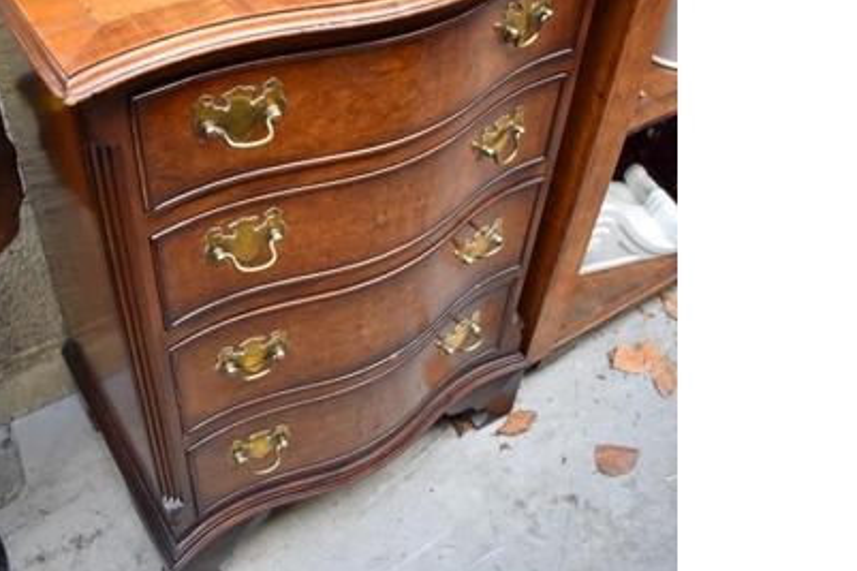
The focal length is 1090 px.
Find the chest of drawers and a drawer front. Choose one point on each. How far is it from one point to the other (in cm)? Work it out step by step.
Chest of drawers: pixel (295, 182), depth: about 95.7 cm
Drawer front: pixel (351, 90), depth: about 92.4 cm
Offset in the image plane: about 9.2 cm
Depth offset = 95.7 - 92.4 = 3.3 cm
Distance = sqrt(offset in the image plane^2 + depth offset^2) = sqrt(9.2^2 + 3.3^2) = 9.8 cm
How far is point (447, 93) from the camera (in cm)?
98.5
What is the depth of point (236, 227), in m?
0.95
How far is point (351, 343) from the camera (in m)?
1.12
